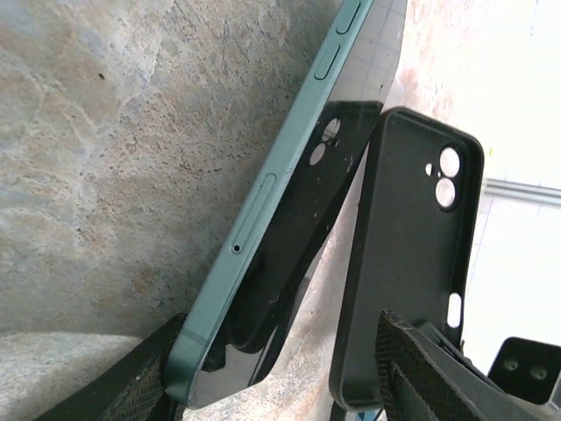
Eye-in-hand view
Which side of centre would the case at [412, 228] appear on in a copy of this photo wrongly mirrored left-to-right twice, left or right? right
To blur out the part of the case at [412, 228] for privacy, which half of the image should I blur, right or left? right
